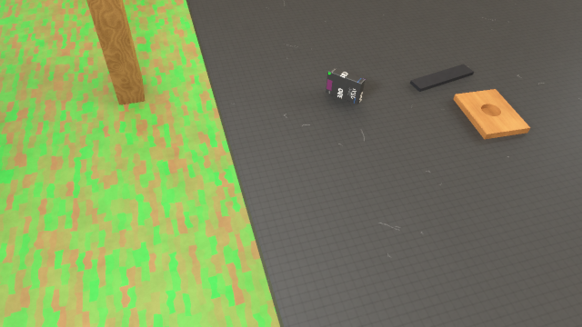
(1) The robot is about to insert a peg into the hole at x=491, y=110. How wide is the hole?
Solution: 0.027 metres.
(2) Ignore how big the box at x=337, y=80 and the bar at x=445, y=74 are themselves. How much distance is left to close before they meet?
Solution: 0.091 metres.
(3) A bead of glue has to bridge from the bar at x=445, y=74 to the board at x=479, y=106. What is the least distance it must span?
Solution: 0.035 metres.
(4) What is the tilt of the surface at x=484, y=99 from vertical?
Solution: 89 deg.
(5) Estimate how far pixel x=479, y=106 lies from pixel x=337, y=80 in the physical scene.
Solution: 0.203 metres.
